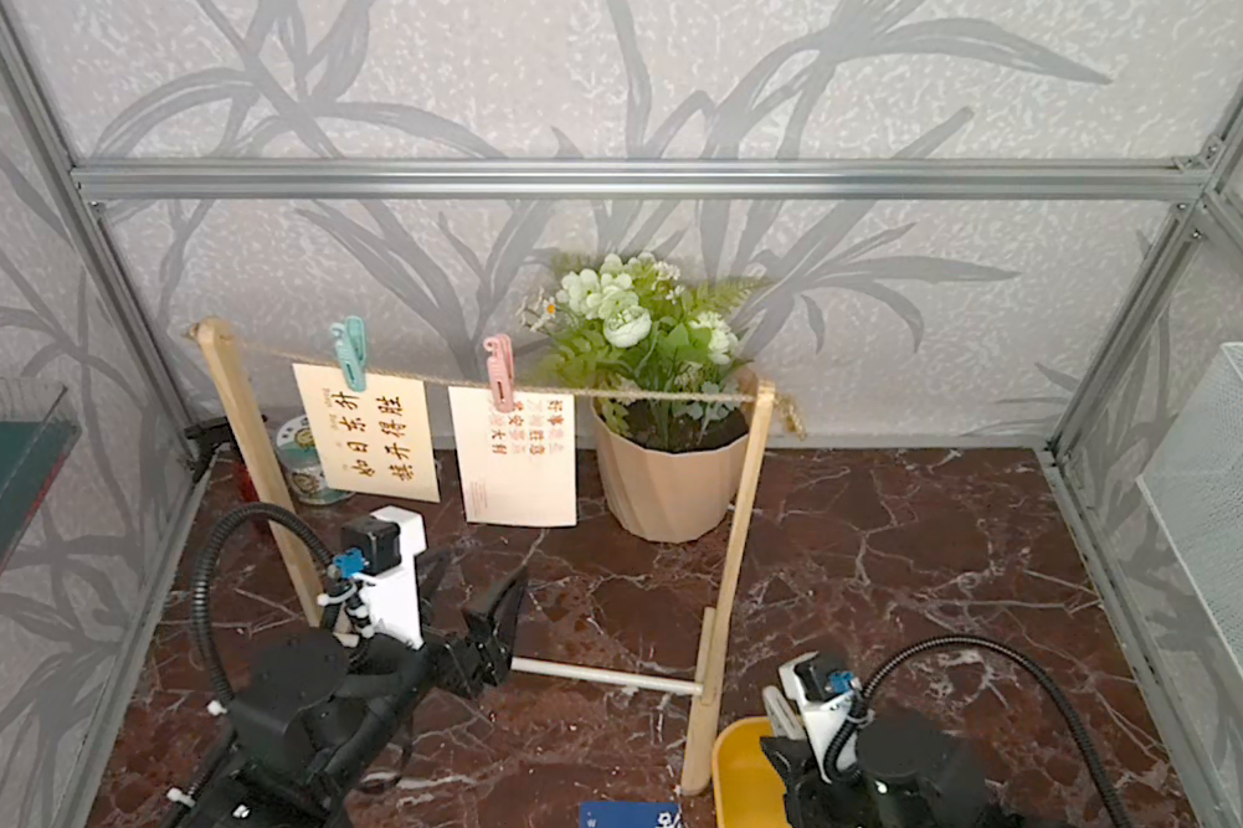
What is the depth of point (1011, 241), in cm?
104.6
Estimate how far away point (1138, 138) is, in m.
0.95
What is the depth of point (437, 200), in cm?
100.7
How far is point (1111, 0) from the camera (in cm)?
85.1
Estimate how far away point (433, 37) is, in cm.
87.3
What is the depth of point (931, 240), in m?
1.05
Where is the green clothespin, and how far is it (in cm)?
(352, 345), 65.2 cm
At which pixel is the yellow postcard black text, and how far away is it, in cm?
(376, 438), 73.7 cm
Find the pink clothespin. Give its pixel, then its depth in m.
(499, 353), 0.632 m
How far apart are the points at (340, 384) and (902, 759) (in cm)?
47.7
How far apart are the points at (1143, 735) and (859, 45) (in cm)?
76.2
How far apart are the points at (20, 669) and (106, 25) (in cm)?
62.6
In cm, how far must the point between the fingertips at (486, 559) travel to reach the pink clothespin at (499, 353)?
16.3
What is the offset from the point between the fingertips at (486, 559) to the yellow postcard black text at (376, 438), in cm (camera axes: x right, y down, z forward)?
-9.2, -9.6, 3.3
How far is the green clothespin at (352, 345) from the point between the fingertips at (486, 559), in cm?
18.6
